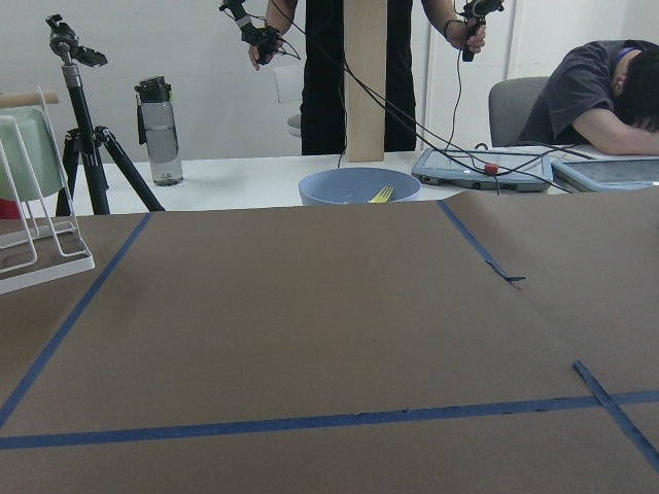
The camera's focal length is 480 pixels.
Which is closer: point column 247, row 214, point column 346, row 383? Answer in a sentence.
When point column 247, row 214 and point column 346, row 383 are compared by distance to the camera, the closer is point column 346, row 383.

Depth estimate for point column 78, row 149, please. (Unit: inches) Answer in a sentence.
Point column 78, row 149 has a depth from the camera of 30.1 inches.

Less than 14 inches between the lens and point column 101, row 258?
No

